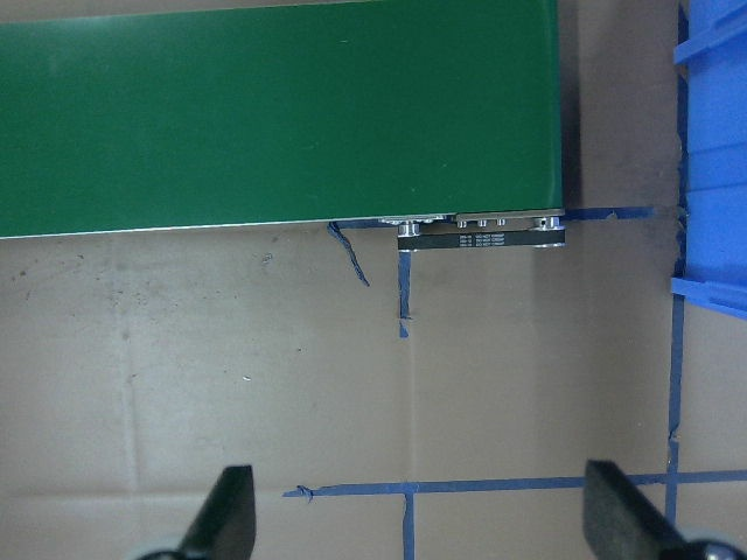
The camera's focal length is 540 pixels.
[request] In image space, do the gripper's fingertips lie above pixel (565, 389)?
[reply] No.
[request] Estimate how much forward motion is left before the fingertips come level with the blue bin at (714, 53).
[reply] Roughly 25.7 cm.
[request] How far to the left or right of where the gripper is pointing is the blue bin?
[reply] About 23.9 cm to the right.
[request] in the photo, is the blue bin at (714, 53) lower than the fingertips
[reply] No.
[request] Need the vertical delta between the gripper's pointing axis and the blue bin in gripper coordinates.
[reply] Looks like 20.4 cm up.
